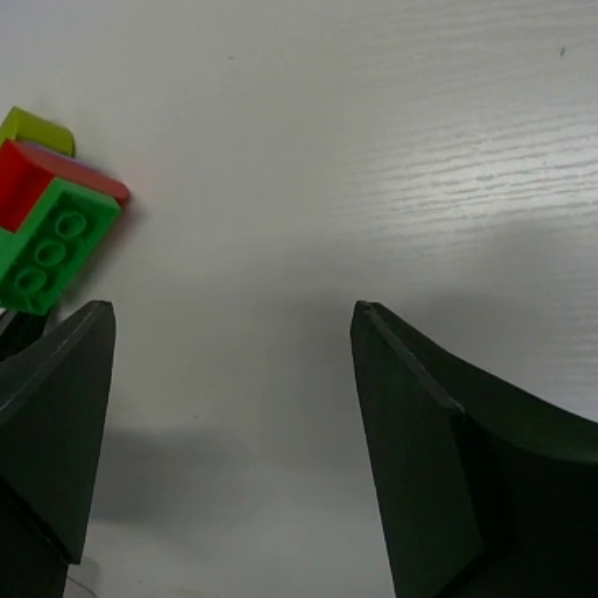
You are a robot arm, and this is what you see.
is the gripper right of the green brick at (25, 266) Yes
